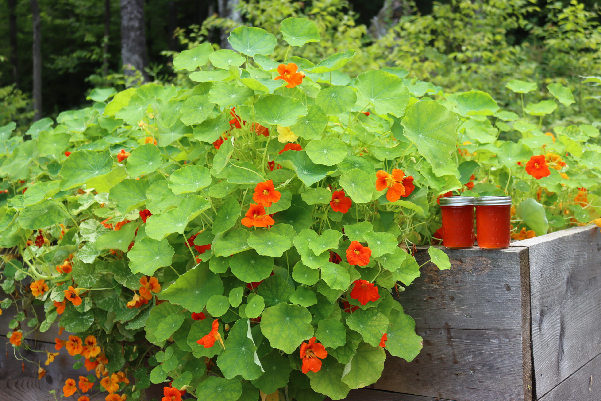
Prompt: From this photo, how wide is the second glass jar of jelly seen at (493, 222), in mm?
Response: 67

Prompt: At what distance from the camera does the silver metal jar lid seen at (493, 201) appear, in mm?
Response: 1156

Prompt: bigger one? the silver metal jar lid seen at (493, 201) vs the second glass jar of jelly seen at (493, 222)
Response: second glass jar of jelly

Prompt: How far off is the round green leaf seen at (431, 131) from whoever took this picture, in mm?
Response: 1116

Prompt: Am I right that the round green leaf seen at (431, 131) is wider than 200 mm?
Response: No.

